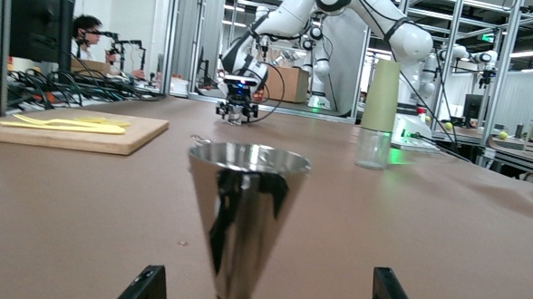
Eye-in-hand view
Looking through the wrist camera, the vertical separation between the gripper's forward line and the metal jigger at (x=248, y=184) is 5.3 centimeters up.
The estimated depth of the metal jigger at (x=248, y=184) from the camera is 11.1 centimeters.
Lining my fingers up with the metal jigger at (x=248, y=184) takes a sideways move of 0.4 centimeters left.
